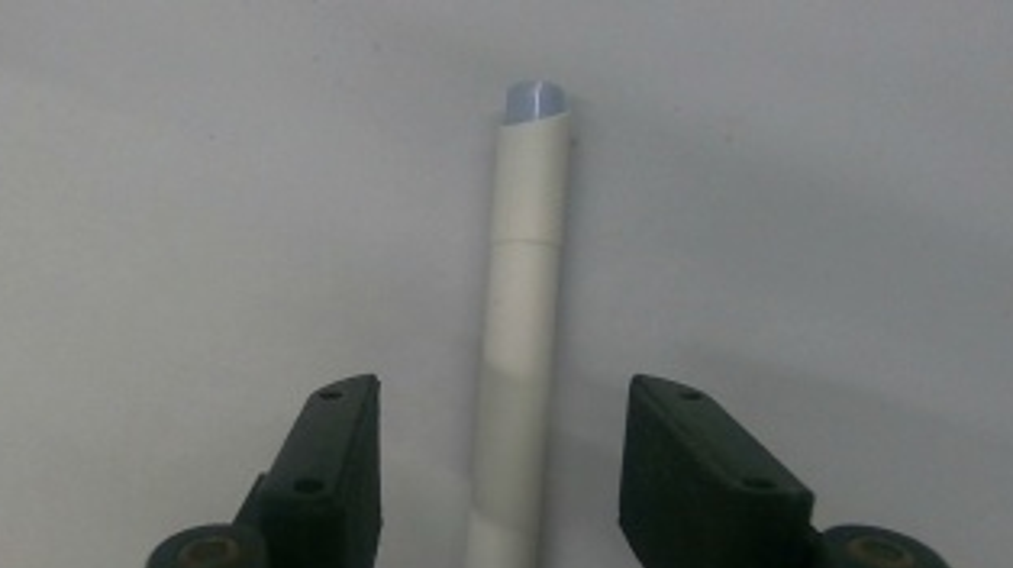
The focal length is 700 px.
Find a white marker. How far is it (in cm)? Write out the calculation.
Location: (511, 437)
Edge pixels: (476, 427), (547, 433)
Apparent span = √((547 − 476)² + (433 − 427)²) = 71 px
True span ≈ 1.3 cm
Distance from the camera = focal length × true span / apparent span = 700 × 1.3 / 71 = 12.8 cm
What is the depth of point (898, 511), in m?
0.12
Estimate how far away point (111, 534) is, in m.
0.14
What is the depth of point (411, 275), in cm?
13.2
